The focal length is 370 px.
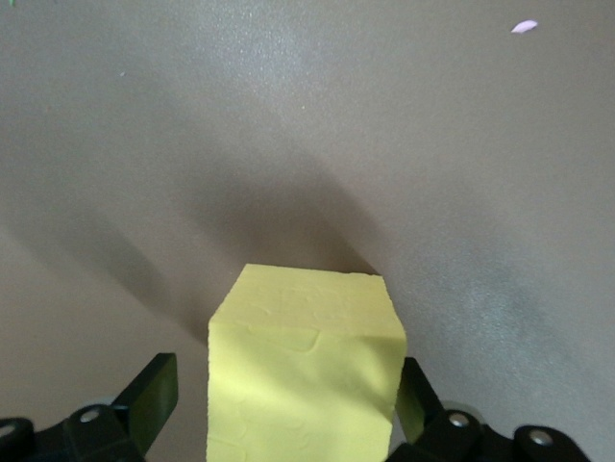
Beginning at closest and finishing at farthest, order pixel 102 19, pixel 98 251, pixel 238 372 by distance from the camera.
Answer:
pixel 238 372
pixel 102 19
pixel 98 251

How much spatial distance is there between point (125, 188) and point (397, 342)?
0.136m

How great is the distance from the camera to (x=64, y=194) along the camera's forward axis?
0.566ft

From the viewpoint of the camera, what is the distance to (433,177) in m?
0.165

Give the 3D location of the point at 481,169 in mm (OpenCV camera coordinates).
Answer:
(76, -29, 164)

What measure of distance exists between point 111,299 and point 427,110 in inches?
6.84

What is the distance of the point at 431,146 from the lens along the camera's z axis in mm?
162

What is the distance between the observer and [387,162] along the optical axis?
164 millimetres

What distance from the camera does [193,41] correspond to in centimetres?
15.5

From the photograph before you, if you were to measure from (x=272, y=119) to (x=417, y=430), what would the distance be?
13.1 centimetres

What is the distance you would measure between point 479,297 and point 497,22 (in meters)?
0.120

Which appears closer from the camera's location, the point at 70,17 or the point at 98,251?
the point at 70,17

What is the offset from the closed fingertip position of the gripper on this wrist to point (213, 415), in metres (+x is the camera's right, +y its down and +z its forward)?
(-0.023, -0.001, -0.038)

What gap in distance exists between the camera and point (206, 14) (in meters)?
0.152

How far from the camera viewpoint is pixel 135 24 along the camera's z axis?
154mm

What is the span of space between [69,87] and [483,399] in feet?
0.811

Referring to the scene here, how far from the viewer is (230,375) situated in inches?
4.83

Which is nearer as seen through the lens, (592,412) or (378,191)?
(378,191)

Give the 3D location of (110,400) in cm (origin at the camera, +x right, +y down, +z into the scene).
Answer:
(-10.7, 8.9, 19.9)

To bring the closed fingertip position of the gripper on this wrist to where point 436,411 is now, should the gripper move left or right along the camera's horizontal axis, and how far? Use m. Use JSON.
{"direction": "right", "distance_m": 0.049}

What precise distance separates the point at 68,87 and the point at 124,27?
3.6 cm

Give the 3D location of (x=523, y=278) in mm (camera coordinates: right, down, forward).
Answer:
(100, 21, 175)

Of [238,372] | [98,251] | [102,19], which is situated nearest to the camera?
[238,372]

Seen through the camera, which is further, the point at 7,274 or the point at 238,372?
the point at 7,274

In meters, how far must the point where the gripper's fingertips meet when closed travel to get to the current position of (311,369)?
0.048

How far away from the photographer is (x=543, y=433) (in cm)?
9.5

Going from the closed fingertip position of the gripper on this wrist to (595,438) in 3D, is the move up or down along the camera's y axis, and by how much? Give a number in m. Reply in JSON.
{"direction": "down", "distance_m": 0.044}
